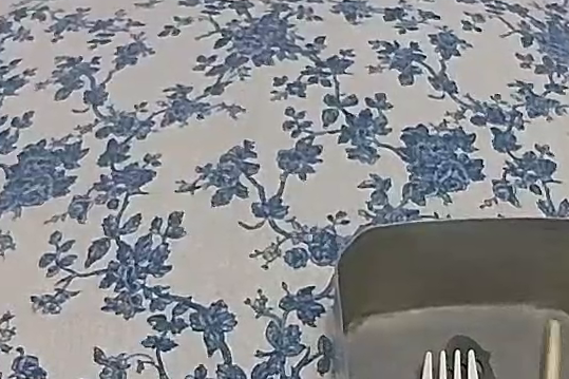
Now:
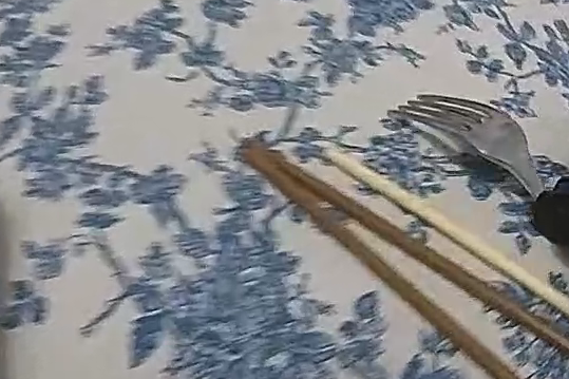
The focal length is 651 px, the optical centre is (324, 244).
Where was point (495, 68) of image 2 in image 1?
out of view
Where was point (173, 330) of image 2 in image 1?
out of view
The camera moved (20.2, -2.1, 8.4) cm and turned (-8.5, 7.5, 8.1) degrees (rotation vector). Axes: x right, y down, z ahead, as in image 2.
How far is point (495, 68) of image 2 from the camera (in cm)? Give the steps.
Same point in image 1: out of view, so can't triangulate
Estimated depth ≈ 28.2 cm
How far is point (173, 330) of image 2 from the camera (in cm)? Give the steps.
Same point in image 1: out of view, so can't triangulate
Estimated depth ≈ 20.0 cm
